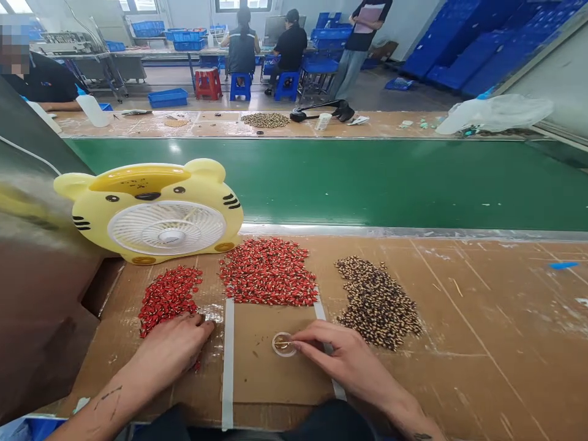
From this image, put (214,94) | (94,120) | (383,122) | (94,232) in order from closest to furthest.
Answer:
(94,232)
(94,120)
(383,122)
(214,94)

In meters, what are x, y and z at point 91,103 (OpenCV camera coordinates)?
(-0.831, -0.667, 0.589)

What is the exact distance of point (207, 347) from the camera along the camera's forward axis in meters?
0.30

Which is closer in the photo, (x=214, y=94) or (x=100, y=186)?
(x=100, y=186)

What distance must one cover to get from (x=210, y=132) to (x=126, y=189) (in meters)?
0.82

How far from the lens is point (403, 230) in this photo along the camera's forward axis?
1.959 feet

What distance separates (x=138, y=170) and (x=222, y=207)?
0.13 meters

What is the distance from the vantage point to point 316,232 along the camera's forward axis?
523 millimetres

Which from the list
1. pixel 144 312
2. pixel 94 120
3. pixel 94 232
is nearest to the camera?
pixel 94 232

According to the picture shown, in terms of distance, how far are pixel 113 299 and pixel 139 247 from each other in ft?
0.54

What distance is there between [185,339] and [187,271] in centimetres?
17.1

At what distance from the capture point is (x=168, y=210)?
285 mm

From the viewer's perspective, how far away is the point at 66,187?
0.15m

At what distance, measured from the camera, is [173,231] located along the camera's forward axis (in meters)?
0.26

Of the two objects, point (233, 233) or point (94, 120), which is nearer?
point (233, 233)

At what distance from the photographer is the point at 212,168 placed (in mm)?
228

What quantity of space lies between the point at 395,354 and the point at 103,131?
1.36 meters

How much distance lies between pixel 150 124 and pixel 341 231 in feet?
3.46

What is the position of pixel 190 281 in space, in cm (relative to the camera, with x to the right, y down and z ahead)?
(-20.6, 16.6, 35.2)

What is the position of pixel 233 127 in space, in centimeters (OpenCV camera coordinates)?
(-27.4, -57.5, 85.3)

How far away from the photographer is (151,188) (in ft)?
0.63

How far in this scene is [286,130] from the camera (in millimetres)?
907

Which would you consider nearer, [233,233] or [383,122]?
[233,233]
